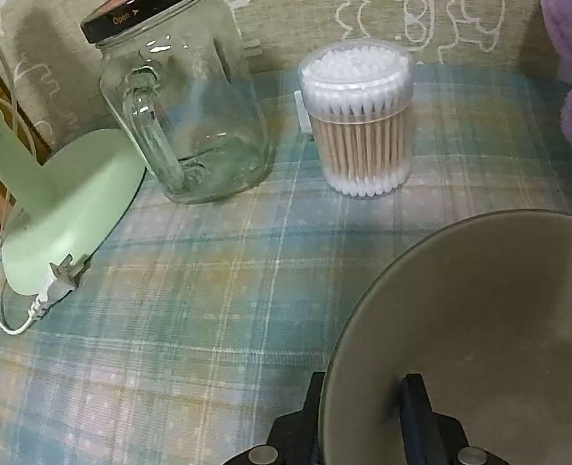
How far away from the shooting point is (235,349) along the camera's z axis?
17.7 cm

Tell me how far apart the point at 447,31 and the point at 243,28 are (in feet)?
0.518

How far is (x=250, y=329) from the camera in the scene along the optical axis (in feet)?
0.596

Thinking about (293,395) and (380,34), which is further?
(380,34)

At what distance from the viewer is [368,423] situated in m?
0.093

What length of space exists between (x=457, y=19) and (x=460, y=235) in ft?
0.714

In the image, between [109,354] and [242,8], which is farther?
[242,8]

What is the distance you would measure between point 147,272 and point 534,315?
20.8 cm

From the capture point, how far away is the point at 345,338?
0.305 ft

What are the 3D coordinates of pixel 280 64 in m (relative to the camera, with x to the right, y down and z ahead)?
(-0.010, -0.142, 0.301)

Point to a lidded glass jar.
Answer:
(188, 103)

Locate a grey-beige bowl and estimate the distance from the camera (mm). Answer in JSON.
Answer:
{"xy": [514, 318], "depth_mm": 114}

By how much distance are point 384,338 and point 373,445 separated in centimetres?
3.1

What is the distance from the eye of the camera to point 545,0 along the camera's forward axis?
0.495 feet

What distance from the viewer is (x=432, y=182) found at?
0.676 ft

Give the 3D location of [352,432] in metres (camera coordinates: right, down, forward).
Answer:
(0.016, 0.051, 0.086)

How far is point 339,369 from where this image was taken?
8.9 centimetres

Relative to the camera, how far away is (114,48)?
157 millimetres

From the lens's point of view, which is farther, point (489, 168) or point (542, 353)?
point (489, 168)
